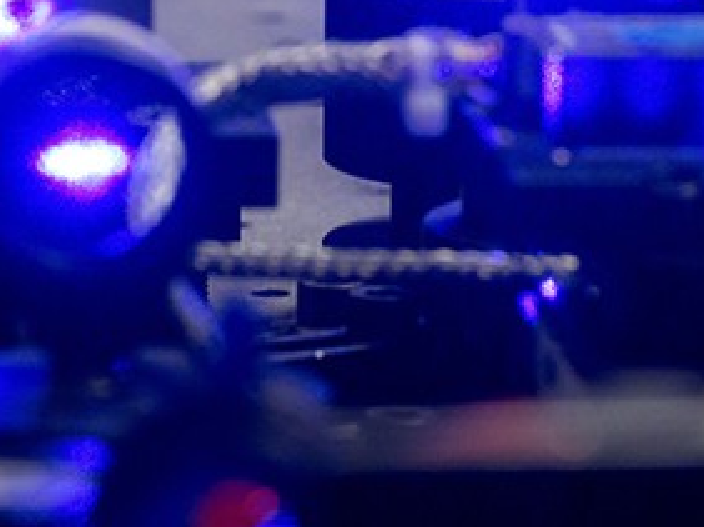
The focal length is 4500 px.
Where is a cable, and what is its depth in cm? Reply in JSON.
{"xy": [383, 263], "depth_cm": 54.1}
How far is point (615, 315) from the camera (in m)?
0.528
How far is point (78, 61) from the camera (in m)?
0.514
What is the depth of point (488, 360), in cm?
58.7
